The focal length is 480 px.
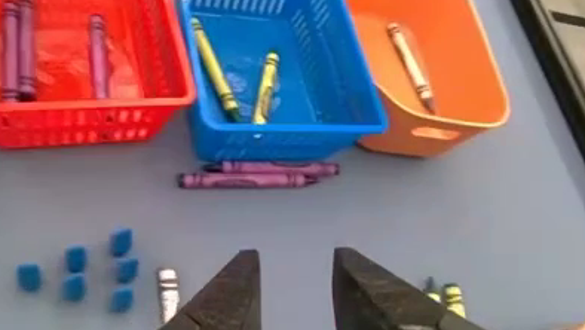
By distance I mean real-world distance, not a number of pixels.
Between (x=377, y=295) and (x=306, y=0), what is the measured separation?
0.316m

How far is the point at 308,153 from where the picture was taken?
0.304 meters

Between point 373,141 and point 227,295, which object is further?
point 373,141

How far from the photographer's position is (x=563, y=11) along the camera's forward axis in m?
2.513

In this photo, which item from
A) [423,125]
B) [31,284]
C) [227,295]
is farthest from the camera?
[423,125]

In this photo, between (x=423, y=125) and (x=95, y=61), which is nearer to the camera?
(x=95, y=61)

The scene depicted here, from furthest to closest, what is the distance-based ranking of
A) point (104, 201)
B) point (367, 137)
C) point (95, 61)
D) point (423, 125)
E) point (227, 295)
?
point (367, 137) → point (423, 125) → point (95, 61) → point (104, 201) → point (227, 295)

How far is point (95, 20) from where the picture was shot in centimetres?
30.7

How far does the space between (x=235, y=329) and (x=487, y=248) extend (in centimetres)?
31.9

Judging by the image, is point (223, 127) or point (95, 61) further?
point (95, 61)

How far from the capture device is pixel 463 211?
0.359 metres

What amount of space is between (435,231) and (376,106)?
4.09 inches

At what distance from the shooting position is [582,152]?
450 mm

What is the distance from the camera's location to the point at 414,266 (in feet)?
1.040

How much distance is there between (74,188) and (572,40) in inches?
103.11

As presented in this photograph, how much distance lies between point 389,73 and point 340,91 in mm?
94

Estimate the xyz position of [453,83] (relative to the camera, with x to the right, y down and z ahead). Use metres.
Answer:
(0.123, -0.061, 0.388)

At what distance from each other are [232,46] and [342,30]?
7.9 centimetres

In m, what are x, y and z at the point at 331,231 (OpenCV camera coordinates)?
(0.024, 0.042, 0.306)

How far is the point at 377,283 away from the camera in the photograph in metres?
0.086

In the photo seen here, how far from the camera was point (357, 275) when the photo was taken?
0.294 feet

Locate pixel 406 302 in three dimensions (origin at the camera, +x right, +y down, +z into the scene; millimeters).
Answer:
(18, 22, 78)

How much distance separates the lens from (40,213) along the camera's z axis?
0.791 ft
